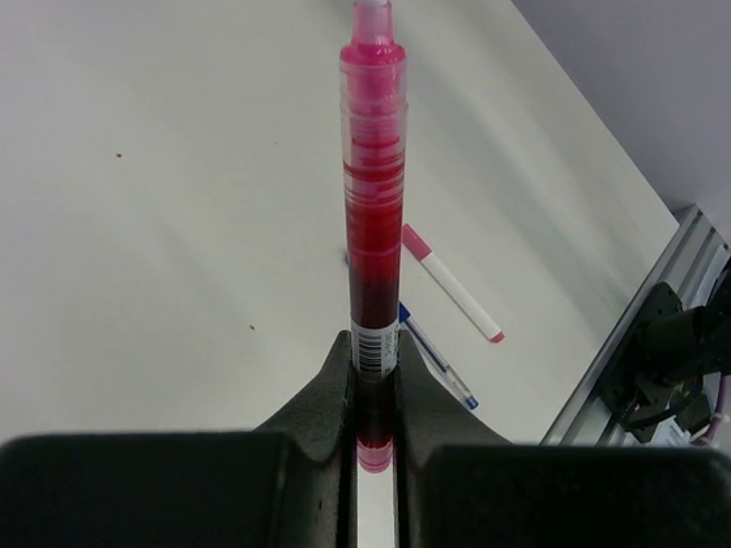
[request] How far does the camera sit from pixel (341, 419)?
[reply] 0.085 m
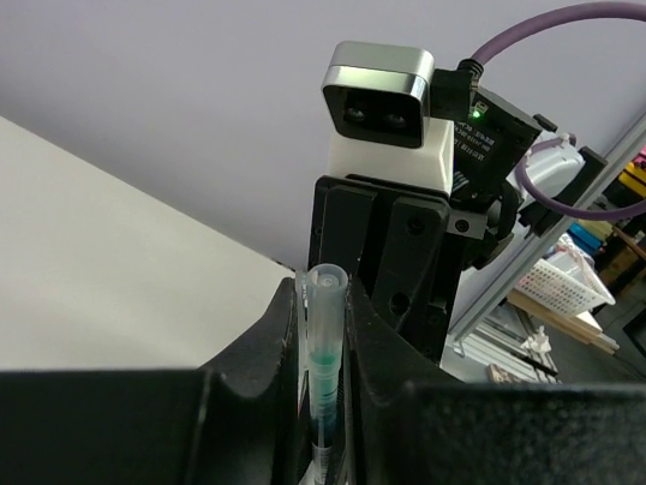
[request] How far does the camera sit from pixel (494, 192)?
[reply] 0.277 m
